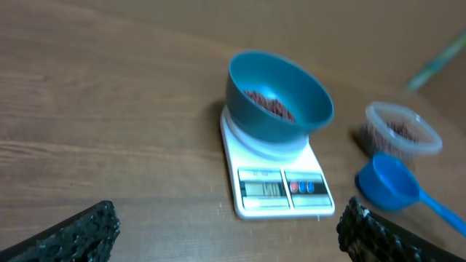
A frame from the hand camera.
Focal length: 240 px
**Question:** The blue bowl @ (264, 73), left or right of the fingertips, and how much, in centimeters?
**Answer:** Right: 5.3 cm

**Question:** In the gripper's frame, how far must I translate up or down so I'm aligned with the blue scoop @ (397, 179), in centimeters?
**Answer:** Down: 19.0 cm

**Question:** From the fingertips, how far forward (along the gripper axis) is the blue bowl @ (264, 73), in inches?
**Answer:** 13.6 in

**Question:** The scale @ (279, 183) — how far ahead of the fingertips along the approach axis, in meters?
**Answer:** 0.193 m

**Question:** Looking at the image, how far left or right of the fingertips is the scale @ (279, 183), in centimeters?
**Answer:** Right: 6.3 cm

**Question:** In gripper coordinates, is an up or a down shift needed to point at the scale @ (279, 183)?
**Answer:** Down

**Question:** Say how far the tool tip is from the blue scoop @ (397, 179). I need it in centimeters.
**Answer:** 44.1 cm

